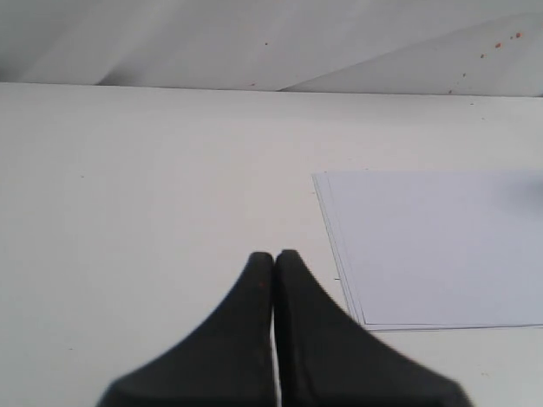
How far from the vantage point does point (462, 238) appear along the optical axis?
0.42m

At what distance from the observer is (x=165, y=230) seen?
0.41 metres

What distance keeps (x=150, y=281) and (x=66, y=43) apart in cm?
48.5

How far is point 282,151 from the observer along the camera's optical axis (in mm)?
533

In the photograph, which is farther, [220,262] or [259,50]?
[259,50]

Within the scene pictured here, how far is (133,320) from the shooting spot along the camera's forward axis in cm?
32.9

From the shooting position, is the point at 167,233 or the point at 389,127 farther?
the point at 389,127

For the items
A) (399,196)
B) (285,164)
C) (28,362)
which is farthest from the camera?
(285,164)

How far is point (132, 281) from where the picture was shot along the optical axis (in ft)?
1.18

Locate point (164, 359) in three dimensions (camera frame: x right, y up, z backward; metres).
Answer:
(-0.016, -0.023, -0.065)

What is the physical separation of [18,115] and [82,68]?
146 millimetres

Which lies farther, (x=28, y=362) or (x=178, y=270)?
(x=178, y=270)

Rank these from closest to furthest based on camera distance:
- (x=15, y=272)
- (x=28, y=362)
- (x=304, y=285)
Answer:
(x=304, y=285) → (x=28, y=362) → (x=15, y=272)

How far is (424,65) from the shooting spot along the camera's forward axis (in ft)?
2.25

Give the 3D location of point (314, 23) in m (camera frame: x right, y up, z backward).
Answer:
(0.065, 0.272, -0.637)

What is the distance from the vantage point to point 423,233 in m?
0.42

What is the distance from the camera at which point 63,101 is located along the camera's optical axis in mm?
632

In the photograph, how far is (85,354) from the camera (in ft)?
1.00

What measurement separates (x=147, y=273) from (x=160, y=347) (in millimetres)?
75

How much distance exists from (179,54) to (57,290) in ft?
1.46

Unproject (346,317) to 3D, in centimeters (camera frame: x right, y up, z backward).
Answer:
(1.4, -2.2, -8.4)

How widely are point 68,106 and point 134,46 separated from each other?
0.14 m

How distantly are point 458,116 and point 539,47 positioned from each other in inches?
7.21
